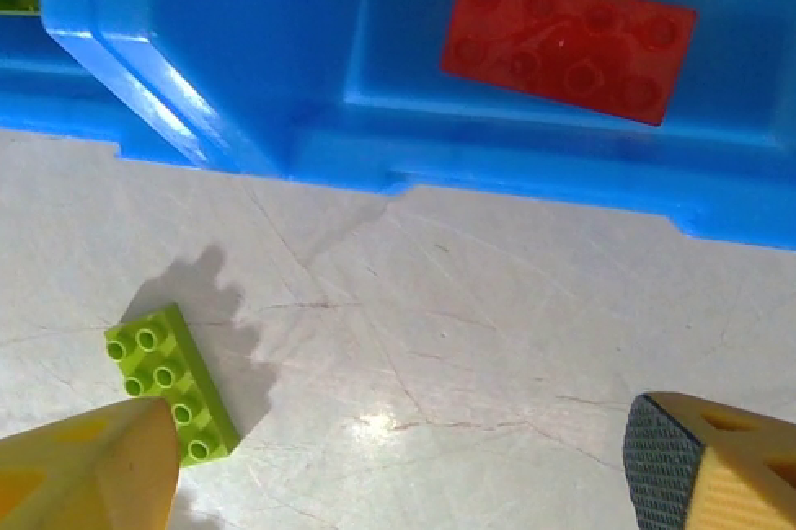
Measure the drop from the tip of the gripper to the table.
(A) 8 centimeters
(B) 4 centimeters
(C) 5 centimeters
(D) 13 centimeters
(D) 13 centimeters
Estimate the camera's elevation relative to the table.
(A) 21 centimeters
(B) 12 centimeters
(A) 21 centimeters
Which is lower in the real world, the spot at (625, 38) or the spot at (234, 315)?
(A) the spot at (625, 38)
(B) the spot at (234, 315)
(B) the spot at (234, 315)
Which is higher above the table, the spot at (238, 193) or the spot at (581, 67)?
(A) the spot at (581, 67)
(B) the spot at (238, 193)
(A) the spot at (581, 67)
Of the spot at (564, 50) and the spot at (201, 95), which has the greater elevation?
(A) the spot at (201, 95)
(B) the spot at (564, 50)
(A) the spot at (201, 95)
